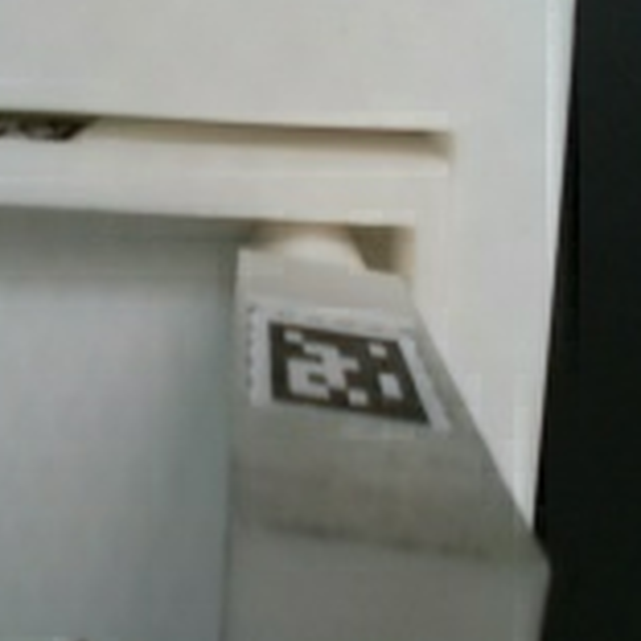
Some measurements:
What's the camera's distance to pixel 100,569?
Answer: 15 cm
Next: pixel 478,240 or pixel 88,573, which is closer to the camera?
Answer: Pixel 478,240
I'd like the distance from the camera to pixel 326,285.
Answer: 11 cm
How far does pixel 219,228 lie from the point of view of this shot?
Answer: 14 cm
More than 2 cm between the camera and pixel 232,610? Yes or no?
Answer: Yes
If I drew a straight line from pixel 326,285 to pixel 219,228, how long would it be?
Answer: 4 cm
Now find how far pixel 207,474 is from pixel 100,569.
Answer: 3 cm
